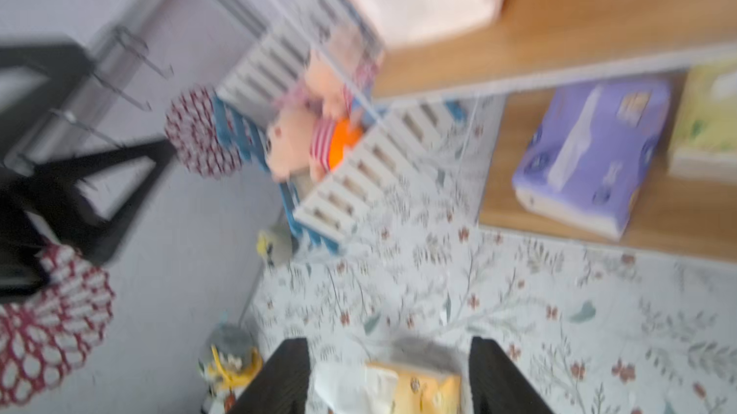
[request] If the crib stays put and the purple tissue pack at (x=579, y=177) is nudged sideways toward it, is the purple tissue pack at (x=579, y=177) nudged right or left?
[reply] left
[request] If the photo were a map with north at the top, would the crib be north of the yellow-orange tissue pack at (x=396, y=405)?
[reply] yes
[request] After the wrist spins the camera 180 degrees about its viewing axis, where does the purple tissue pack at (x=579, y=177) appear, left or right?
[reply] left
